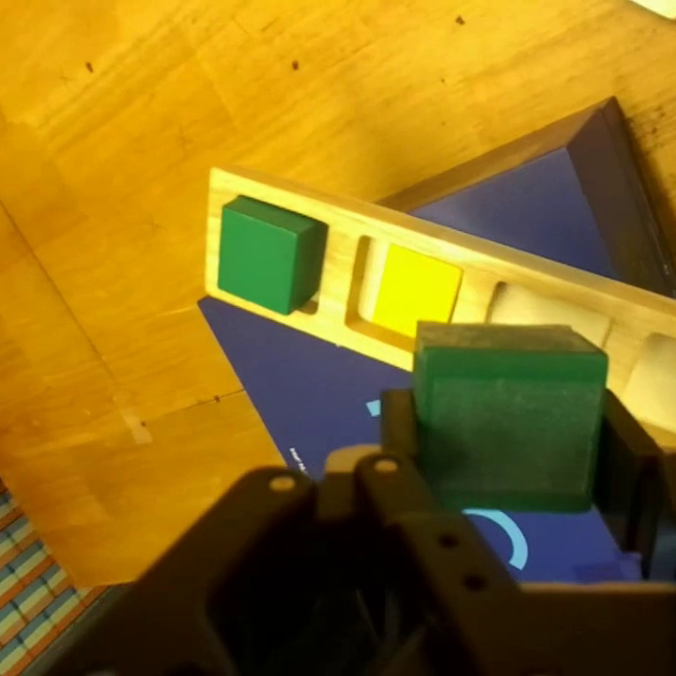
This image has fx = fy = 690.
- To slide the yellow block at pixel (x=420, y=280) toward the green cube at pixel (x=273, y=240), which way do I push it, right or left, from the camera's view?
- Left
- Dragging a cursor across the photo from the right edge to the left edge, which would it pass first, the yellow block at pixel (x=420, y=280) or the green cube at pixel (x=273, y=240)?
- The yellow block
